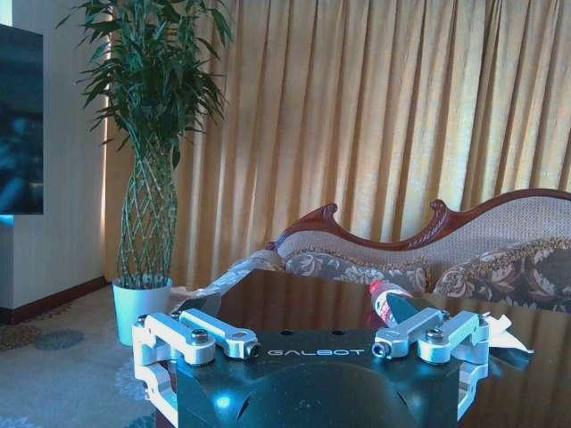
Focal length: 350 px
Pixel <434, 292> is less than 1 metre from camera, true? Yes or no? No.
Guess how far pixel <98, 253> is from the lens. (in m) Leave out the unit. 2.77
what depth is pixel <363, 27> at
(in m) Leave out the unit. 2.33
